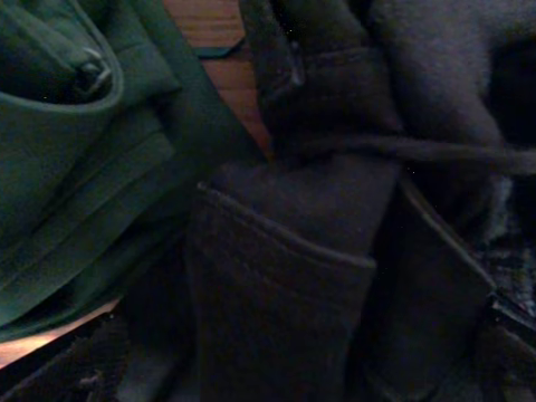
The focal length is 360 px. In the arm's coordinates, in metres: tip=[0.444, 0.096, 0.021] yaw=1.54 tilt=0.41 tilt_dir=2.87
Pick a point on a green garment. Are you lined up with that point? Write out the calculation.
Green garment: at (84, 123)
Spot straight below the gripper: (288, 330)
Gap right in the image ≈ -0.037 m
Gap up in the image ≈ 0.048 m
Image right, in the arm's axes = (cos(yaw), sin(yaw)) = (cos(1.54), sin(1.54)) = (0.031, 1.000)
Image up, in the arm's axes = (-sin(yaw), cos(yaw)) = (-1.000, 0.031)
Move = gap right · image right + gap up · image up = -0.037 · (0.031, 1.000) + 0.048 · (-1.000, 0.031) = (-0.049, -0.036) m
New position = tip + move = (0.444, 0.096) + (-0.049, -0.036) = (0.395, 0.060) m
Length of the move = √((-0.049)² + (-0.036)²) = 0.061 m
Lined up (within 0.02 m)? 0.061 ≥ 0.02, so no
